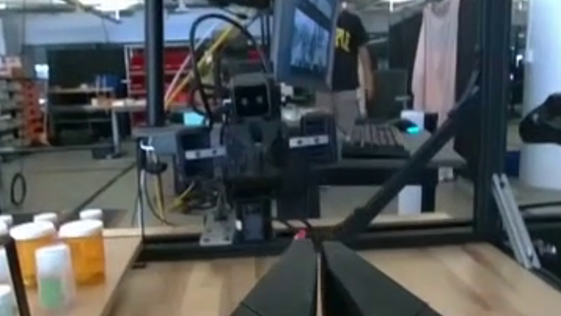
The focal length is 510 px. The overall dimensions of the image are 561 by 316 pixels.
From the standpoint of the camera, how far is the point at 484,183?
0.645 m

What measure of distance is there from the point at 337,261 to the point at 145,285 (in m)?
0.458

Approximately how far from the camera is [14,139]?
154.49 inches

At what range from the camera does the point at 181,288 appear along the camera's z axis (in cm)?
50.2

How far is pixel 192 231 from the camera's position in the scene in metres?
0.642

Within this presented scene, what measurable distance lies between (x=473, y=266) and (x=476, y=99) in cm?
22.4

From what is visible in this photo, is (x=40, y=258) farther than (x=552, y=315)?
No

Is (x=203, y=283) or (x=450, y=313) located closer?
(x=450, y=313)

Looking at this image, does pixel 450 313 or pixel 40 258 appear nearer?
pixel 40 258

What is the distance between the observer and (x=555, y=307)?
0.448 meters

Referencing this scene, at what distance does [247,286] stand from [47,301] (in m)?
0.183

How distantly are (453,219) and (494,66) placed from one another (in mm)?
197

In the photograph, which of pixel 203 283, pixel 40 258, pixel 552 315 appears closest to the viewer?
pixel 40 258

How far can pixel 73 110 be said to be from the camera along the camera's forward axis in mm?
4019

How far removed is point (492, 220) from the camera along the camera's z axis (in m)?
0.639

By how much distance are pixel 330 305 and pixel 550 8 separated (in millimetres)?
2857

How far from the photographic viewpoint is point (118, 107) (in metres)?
3.930

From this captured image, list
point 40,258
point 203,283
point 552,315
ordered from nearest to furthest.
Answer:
1. point 40,258
2. point 552,315
3. point 203,283

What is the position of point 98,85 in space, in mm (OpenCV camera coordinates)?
(-1445, -571, 4014)

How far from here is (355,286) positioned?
8.1 centimetres

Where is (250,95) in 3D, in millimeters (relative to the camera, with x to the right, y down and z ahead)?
(-32, -66, 539)

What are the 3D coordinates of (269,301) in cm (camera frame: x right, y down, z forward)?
(-0.2, 2.1, 7.5)

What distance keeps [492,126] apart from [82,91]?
3.863m
